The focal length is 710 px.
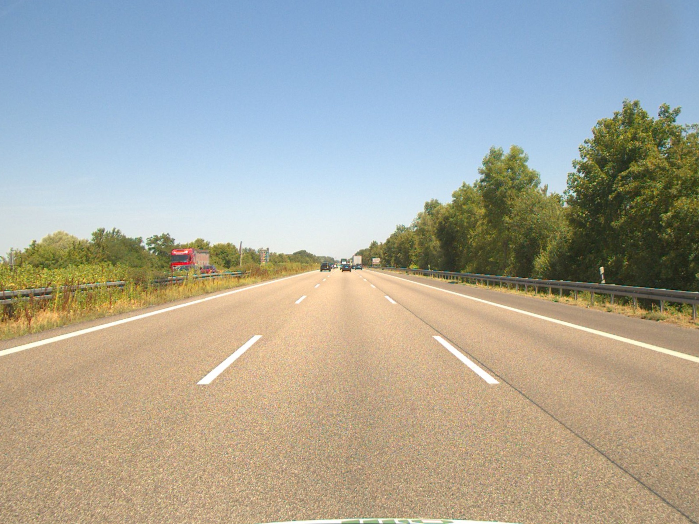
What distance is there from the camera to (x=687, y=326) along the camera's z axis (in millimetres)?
16945

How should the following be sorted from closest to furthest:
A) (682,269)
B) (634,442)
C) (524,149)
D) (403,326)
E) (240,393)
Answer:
(634,442), (240,393), (403,326), (682,269), (524,149)

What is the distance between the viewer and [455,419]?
6.98m

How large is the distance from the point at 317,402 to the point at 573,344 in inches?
287

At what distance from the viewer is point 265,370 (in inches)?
392

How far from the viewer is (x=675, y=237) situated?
25.6 meters

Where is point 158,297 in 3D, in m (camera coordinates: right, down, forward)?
(-7.09, 1.24, 26.29)

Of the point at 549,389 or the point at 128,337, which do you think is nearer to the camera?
the point at 549,389

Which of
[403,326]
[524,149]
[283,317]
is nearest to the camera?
[403,326]

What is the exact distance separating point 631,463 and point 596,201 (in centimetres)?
3274

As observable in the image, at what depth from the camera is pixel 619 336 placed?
14798 millimetres

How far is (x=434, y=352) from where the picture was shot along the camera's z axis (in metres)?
12.0

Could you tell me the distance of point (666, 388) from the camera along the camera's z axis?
8.55m

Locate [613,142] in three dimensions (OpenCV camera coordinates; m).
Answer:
(12.73, -5.49, 33.78)

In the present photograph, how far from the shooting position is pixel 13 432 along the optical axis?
639 centimetres

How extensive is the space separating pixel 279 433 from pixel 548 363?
556cm

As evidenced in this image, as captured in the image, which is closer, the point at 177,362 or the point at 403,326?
the point at 177,362

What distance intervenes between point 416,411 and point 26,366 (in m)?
6.20

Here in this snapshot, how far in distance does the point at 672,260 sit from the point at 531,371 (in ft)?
56.7

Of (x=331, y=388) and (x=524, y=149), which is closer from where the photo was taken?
(x=331, y=388)

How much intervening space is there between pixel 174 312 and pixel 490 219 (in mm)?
36534

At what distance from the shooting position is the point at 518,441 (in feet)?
19.8

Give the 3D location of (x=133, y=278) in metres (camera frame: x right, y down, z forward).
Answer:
(-8.18, 0.61, 26.85)
